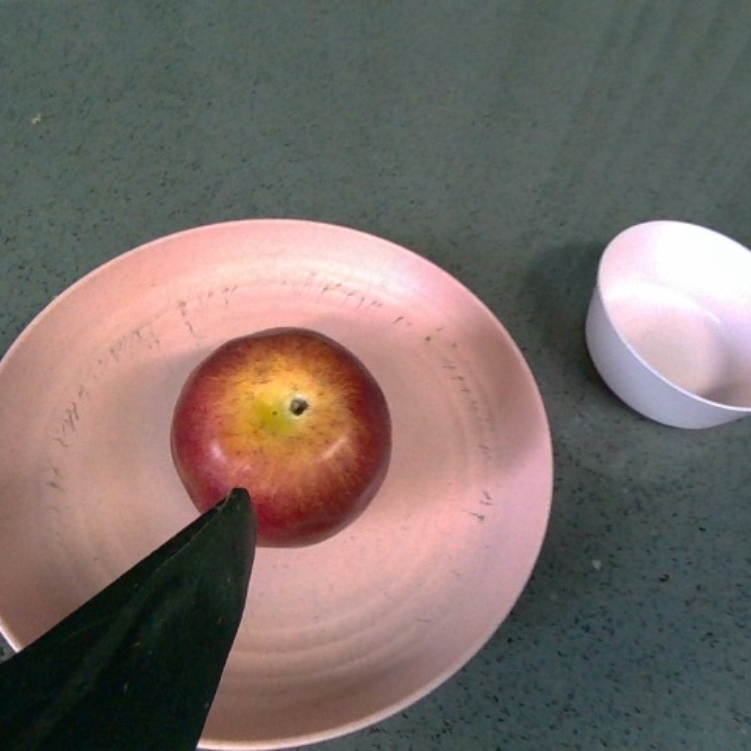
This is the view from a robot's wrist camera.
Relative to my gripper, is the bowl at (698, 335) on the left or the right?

Right

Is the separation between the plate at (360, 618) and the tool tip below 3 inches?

No

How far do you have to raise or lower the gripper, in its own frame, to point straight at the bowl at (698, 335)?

Down 3.4 inches

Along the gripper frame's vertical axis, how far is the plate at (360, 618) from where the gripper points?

Down 5.0 inches

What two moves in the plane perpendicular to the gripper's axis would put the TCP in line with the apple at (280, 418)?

Left 2.4 inches / down 1.6 inches

